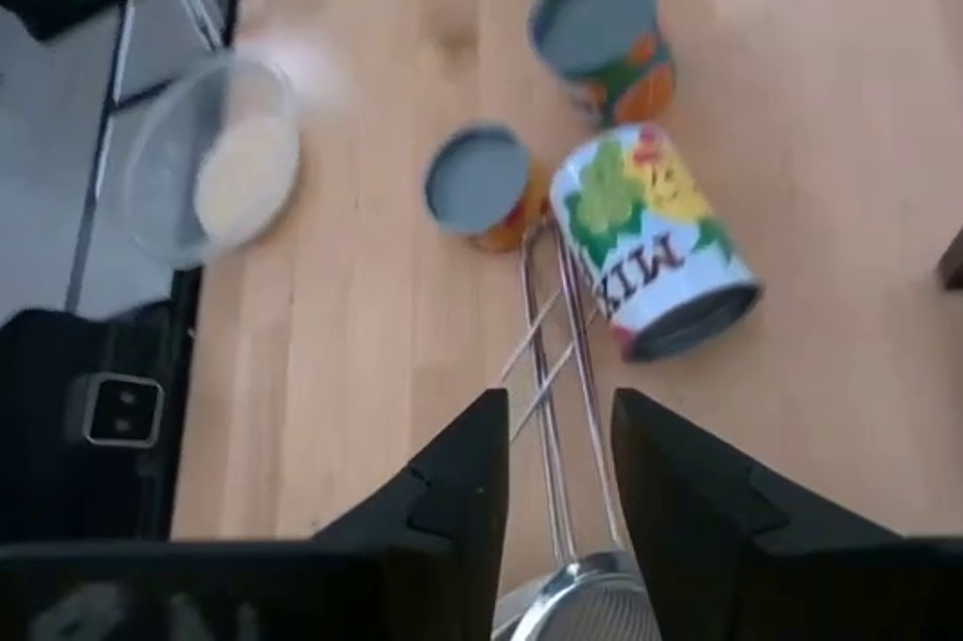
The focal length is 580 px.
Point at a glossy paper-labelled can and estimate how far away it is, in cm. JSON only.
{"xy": [670, 279], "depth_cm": 22.2}
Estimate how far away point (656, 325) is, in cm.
23.0
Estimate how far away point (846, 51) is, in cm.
27.6
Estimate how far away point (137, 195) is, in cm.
41.2
